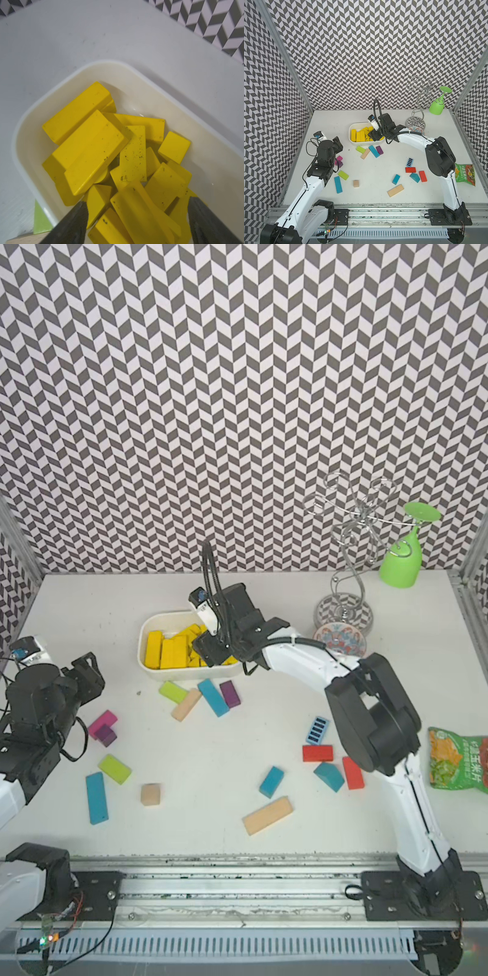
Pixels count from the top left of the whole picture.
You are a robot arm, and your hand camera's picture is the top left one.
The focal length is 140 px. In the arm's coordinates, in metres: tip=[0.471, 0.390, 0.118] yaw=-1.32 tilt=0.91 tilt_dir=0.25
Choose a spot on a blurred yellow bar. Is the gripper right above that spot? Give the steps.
Blurred yellow bar: at (139, 212)
Spot straight below the gripper: (133, 204)
Error right in the image ≈ 0.006 m
Error up in the image ≈ -0.007 m
Image right, in the arm's axes = (cos(yaw), sin(yaw)) = (cos(-1.32), sin(-1.32)) = (0.248, -0.969)
Image up, in the arm's axes = (-sin(yaw), cos(yaw)) = (0.969, 0.248)
Move = error right × image right + error up × image up = 0.006 × (0.248, -0.969) + (-0.007) × (0.969, 0.248) = (-0.005, -0.008) m
New position = tip + move = (0.471, 0.390) + (-0.005, -0.008) = (0.466, 0.382) m
Distance to move = √((-0.005)² + (-0.008)²) = 0.009 m
Lined up (within 0.02 m)? 0.009 < 0.02, so yes
